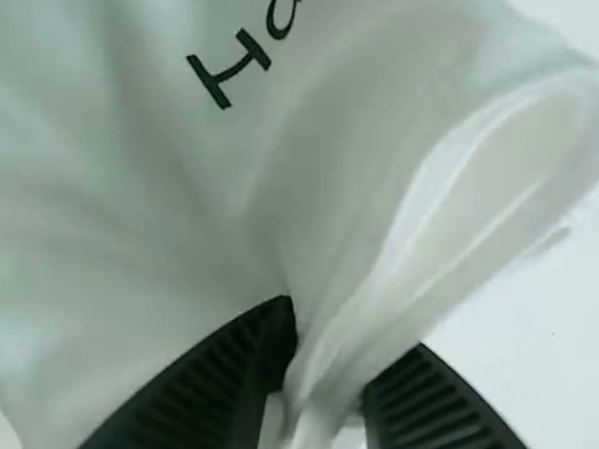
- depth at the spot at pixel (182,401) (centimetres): 9.7
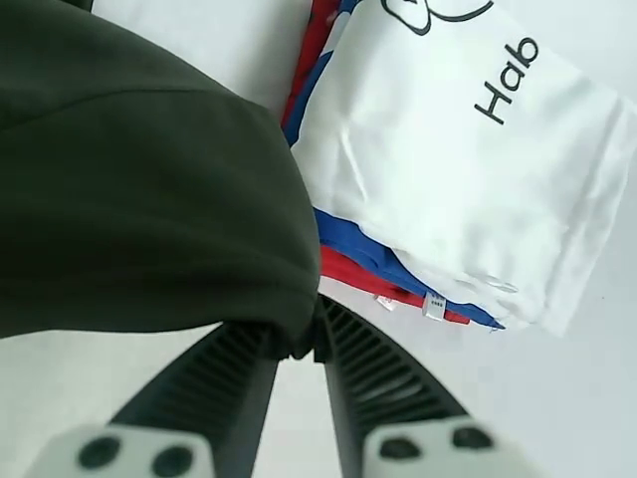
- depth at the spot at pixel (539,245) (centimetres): 21.7
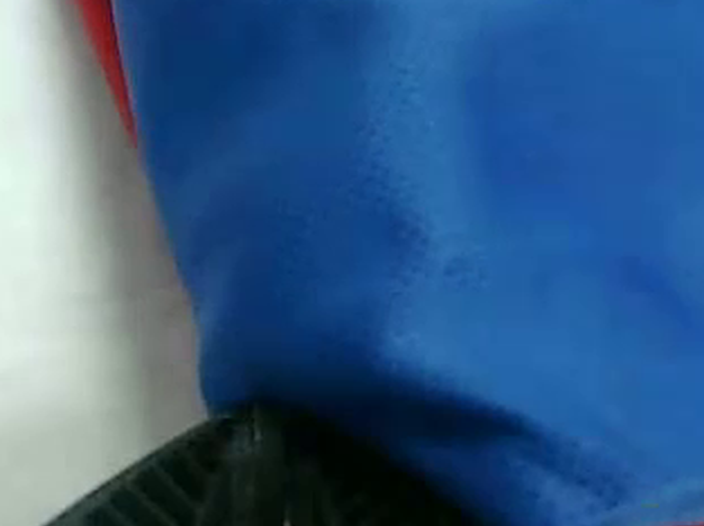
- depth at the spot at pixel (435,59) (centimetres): 11.9
